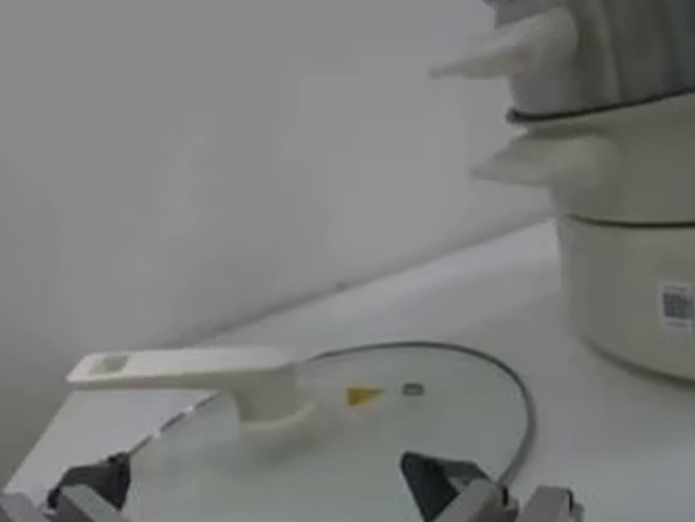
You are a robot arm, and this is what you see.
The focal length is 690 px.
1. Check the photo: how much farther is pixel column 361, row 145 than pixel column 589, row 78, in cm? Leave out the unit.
39.6
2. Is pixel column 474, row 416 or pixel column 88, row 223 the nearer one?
pixel column 474, row 416
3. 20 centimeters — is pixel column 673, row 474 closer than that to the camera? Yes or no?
no
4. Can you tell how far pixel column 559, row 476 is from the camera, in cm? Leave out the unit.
33.3
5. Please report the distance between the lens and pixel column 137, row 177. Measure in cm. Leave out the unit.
72.5
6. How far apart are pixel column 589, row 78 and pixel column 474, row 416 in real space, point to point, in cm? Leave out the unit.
18.5
